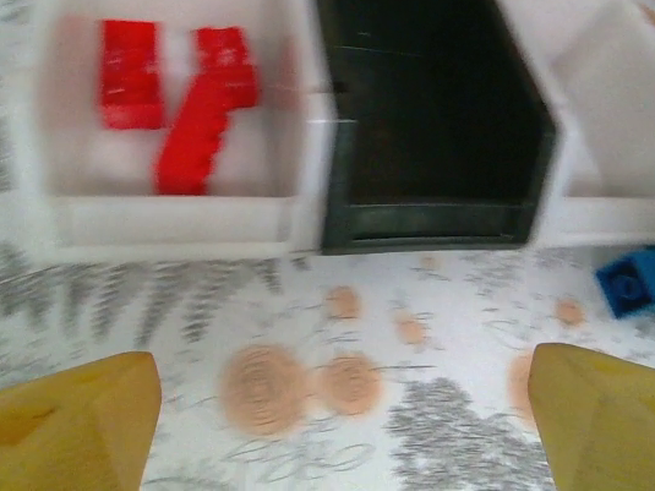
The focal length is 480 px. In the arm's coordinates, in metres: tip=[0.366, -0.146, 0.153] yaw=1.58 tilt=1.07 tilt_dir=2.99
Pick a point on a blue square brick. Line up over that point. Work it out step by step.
Blue square brick: at (639, 283)
Spot straight below the gripper: (255, 451)
Gap right in the image ≈ 0.210 m
Gap up in the image ≈ 0.088 m
Image right, in the arm's axes = (cos(yaw), sin(yaw)) = (cos(1.58), sin(1.58)) = (-0.009, 1.000)
Image up, in the arm's axes = (-sin(yaw), cos(yaw)) = (-1.000, -0.009)
Move = gap right * image right + gap up * image up = 0.210 * (-0.009, 1.000) + 0.088 * (-1.000, -0.009) = (-0.090, 0.209) m
Target = tip + move = (0.366, -0.146) + (-0.090, 0.209) = (0.276, 0.063) m
Length of the move = sqrt((-0.090)^2 + 0.209^2) = 0.228 m
Lined up to begin with (within 0.02 m)? 0.228 >= 0.02, so no
